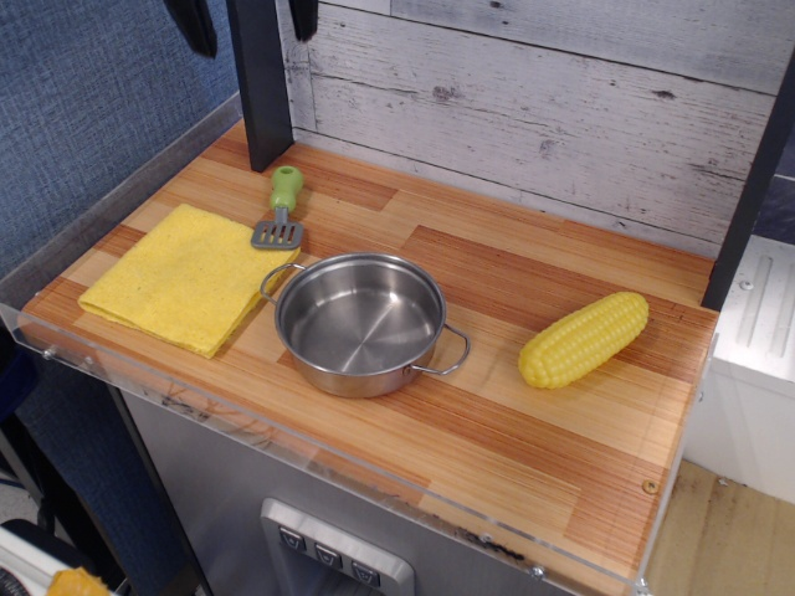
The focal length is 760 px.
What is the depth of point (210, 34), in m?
0.416
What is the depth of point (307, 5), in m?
0.392
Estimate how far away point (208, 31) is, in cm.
40.9
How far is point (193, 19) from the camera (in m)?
0.389
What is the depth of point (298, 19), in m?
0.398
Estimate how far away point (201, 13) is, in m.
0.399
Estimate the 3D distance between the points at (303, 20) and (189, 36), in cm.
6.1
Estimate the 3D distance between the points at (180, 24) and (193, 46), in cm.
1.5
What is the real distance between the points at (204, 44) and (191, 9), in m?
0.022
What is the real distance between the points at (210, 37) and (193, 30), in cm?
2.0
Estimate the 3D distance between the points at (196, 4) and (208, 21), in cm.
2.5
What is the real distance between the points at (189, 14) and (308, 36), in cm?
6.3
